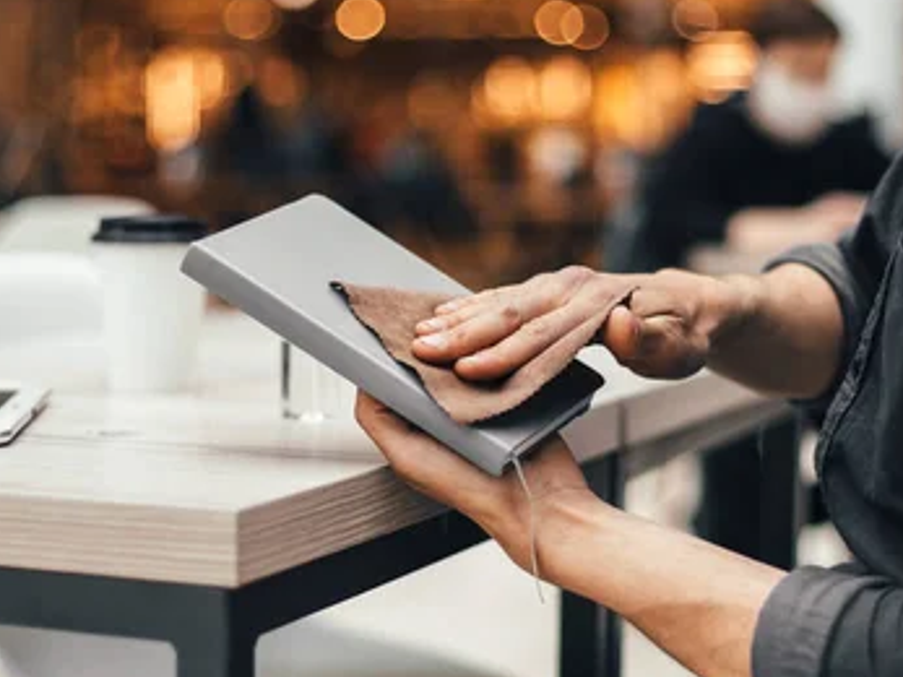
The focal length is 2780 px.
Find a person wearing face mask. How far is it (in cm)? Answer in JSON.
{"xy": [758, 199], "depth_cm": 411.1}
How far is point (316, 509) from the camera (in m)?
1.558
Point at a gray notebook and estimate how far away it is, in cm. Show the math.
Position in the image: (339, 342)
Opposite edges: (219, 233), (547, 436)
Size in the image = √((547 − 219)² + (436 − 233)²) = 386 px
Real size ≈ 22.4 cm
Depth = focal length × real size ÷ size in the image = 2780 × 22.4 ÷ 386 = 161.3 cm
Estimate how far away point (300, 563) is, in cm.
155.3
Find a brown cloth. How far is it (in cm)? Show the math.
Position in the image: (446, 381)
Opposite edges: (336, 287), (566, 368)
Size in the image = √((566 − 336)² + (368 − 287)²) = 244 px
Real size ≈ 13.8 cm
Depth = focal length × real size ÷ size in the image = 2780 × 13.8 ÷ 244 = 157.2 cm
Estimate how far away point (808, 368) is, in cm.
187.9
